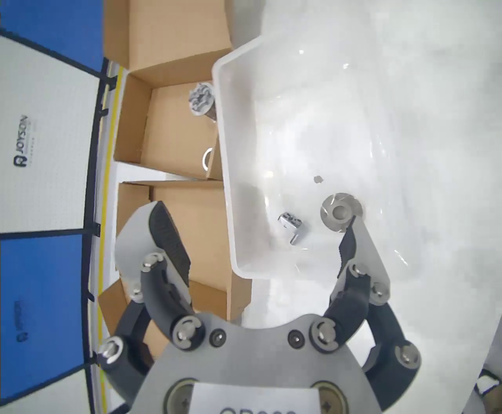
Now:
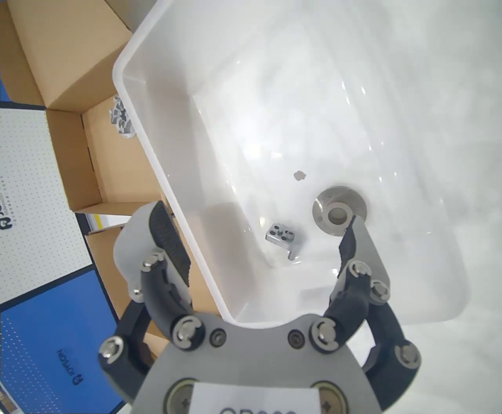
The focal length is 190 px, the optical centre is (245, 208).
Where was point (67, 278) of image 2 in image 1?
[56, 231]
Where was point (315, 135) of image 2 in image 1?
[337, 153]
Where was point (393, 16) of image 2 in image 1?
[411, 90]
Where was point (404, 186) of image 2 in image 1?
[393, 204]
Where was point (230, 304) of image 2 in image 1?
[241, 253]
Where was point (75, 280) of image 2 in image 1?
[63, 235]
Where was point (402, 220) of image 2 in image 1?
[386, 230]
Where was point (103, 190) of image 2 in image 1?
[145, 153]
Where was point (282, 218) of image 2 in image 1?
[294, 209]
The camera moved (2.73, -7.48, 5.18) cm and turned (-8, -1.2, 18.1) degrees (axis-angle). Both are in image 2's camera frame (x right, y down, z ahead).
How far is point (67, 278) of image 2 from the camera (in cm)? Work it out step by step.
Same point in image 1: (56, 231)
Lens distortion: too large to triangulate
Estimated depth: about 87.6 cm
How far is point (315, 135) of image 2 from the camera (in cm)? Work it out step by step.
Same point in image 1: (337, 153)
Lens distortion: small
With the camera's turn undone = (337, 153) rotated by (8, 1.2, -18.1) degrees = (320, 93)
Shift in y = 93 - 135 = -42 px
Pixels from centre = 93 - 208 = -115 px
Depth = (focal length * move down - pixels from centre * move ahead) / shift = (190 * (-7.48) - (-115) * 5.18) / (-42) = (-1421.2 - (-595.7)) / (-42) = -825.5 / (-42) = 19.7 cm
